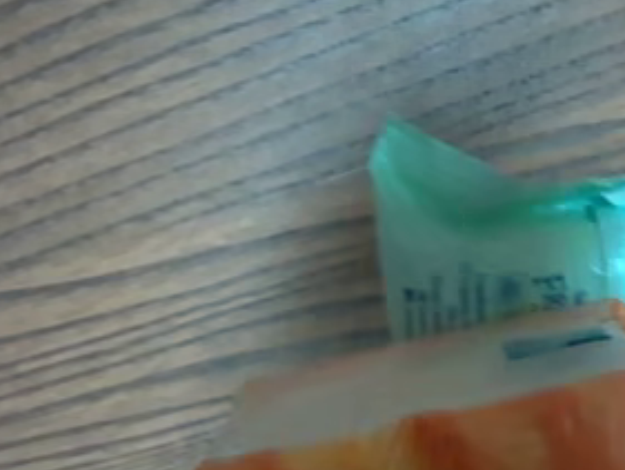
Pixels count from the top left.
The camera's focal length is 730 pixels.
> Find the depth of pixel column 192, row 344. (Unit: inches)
8.4 in
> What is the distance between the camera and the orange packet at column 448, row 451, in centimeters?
7.4 cm
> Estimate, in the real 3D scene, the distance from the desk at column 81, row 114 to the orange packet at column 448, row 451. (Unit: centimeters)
16.2 cm
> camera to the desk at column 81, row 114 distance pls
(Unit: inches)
8.2 in
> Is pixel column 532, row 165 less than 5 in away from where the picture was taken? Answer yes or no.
no
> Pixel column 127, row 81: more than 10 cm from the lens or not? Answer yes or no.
yes
